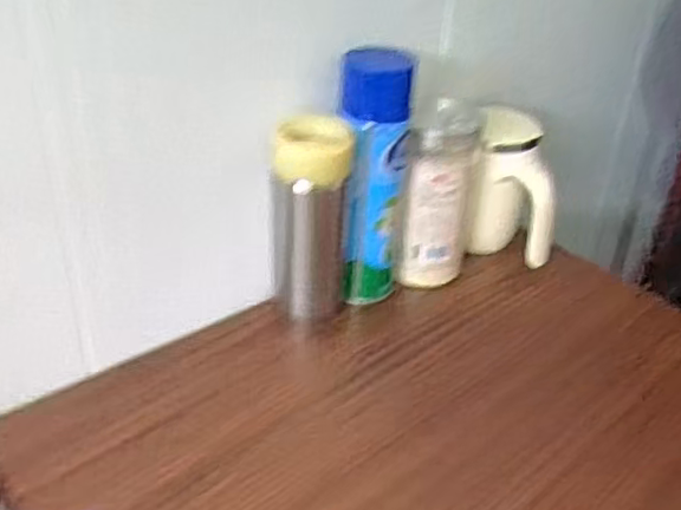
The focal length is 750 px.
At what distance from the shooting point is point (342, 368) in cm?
66.0

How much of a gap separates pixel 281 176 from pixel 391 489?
0.882 ft

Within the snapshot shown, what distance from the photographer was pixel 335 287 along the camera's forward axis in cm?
70.5

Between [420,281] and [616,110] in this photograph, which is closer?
[420,281]

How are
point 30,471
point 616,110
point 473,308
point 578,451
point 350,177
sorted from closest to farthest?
point 30,471 < point 578,451 < point 350,177 < point 473,308 < point 616,110

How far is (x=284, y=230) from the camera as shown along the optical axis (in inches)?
26.22

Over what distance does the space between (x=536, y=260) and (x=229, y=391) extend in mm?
356

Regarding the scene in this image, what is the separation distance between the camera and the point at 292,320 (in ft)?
2.364

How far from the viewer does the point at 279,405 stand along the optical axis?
2.022ft

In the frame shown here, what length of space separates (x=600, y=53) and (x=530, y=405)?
68.3cm

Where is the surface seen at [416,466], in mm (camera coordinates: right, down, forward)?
(57, 158, 560)

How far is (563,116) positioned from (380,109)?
623mm

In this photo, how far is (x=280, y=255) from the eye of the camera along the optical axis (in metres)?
0.685

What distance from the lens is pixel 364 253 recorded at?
2.317ft

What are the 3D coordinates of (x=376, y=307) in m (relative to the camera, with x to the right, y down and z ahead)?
(0.036, 0.052, 0.749)

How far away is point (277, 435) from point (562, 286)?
353 mm

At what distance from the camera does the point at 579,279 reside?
794 mm

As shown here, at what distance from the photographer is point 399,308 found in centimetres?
74.7

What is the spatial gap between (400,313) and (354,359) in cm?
8.8

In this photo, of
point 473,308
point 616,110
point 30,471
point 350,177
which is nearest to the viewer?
point 30,471

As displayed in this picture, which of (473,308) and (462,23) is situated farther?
(462,23)

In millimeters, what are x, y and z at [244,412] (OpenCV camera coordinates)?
(-78, 127, 606)
